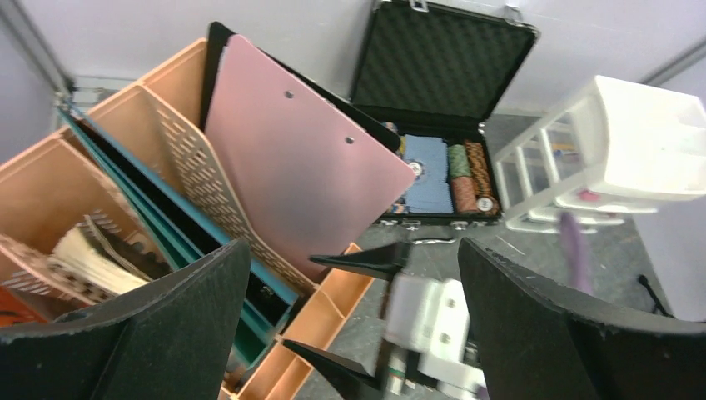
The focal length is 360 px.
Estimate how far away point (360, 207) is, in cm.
39.9
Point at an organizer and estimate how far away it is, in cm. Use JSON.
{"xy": [57, 189], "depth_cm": 31.1}
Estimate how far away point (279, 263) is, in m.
0.515
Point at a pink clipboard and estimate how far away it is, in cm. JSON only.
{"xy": [317, 178], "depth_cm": 39.6}
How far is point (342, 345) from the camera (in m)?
0.554
